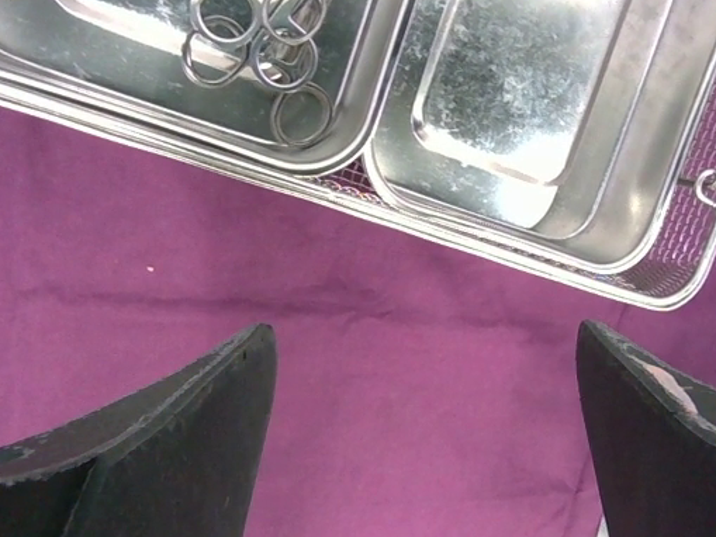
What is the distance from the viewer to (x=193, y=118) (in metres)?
0.263

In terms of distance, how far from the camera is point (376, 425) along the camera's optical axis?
1.080 ft

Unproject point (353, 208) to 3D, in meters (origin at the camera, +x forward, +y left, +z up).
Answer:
(0.229, 0.001, 0.022)

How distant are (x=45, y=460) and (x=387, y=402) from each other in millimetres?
260

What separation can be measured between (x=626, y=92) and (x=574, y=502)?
25.8 cm

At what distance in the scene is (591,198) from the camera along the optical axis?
0.325 m

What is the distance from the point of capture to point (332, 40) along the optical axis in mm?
267

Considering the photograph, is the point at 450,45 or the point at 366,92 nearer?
the point at 366,92

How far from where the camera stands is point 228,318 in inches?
11.54

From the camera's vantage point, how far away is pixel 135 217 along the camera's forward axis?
0.893ft

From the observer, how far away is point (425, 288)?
0.316m

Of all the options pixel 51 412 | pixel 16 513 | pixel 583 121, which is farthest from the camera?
pixel 583 121

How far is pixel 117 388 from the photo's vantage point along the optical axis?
28.9 centimetres

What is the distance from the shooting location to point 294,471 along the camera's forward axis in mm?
323

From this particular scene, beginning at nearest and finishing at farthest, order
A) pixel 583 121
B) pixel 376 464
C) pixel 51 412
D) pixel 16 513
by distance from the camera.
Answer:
pixel 16 513
pixel 51 412
pixel 583 121
pixel 376 464

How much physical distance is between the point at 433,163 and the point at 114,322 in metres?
0.163

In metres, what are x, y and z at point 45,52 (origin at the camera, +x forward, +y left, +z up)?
(0.246, 0.118, 0.083)

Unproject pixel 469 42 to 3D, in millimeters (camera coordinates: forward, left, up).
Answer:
(287, -54, 109)

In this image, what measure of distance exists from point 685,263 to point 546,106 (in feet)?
0.349

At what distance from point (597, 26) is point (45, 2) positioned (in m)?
0.249

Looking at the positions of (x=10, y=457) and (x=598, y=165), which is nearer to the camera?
(x=10, y=457)

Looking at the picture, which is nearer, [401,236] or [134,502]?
[134,502]

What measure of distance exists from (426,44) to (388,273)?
0.368 ft
